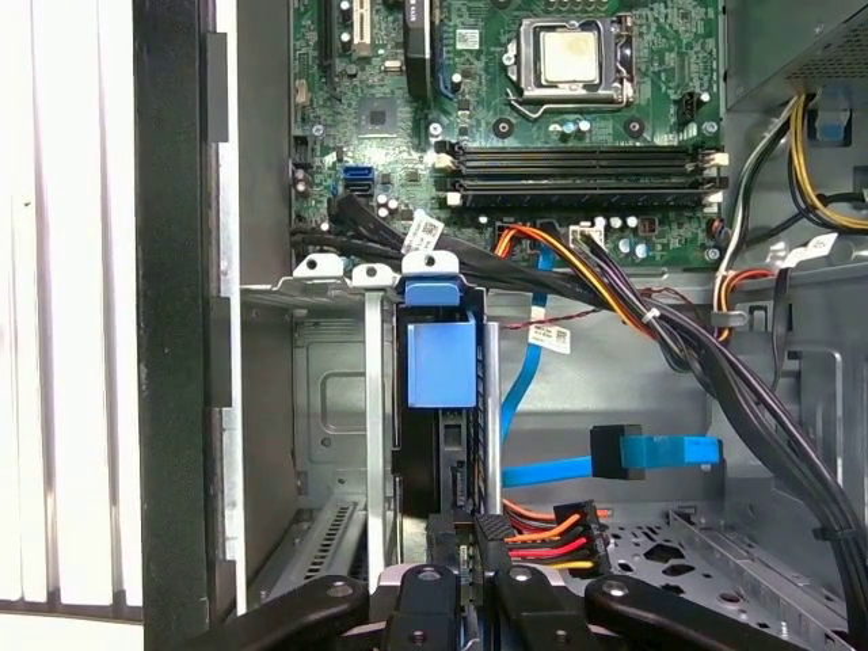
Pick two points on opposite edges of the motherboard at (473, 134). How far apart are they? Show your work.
Actual size ≈ 24.4 cm
Edge pixels: (293, 134), (720, 134)
Apparent size = 720 - 293 = 427 px
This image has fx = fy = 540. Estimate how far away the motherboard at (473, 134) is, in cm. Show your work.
Depth = focal length × actual size / apparent size = 540 × 24.4 / 427 = 30.9 cm
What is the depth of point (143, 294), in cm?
14.8
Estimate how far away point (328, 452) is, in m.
0.316
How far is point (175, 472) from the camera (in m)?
0.149
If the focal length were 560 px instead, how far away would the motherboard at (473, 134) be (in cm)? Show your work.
Depth = focal length × actual size / apparent size = 560 × 24.4 / 427 = 32.0 cm
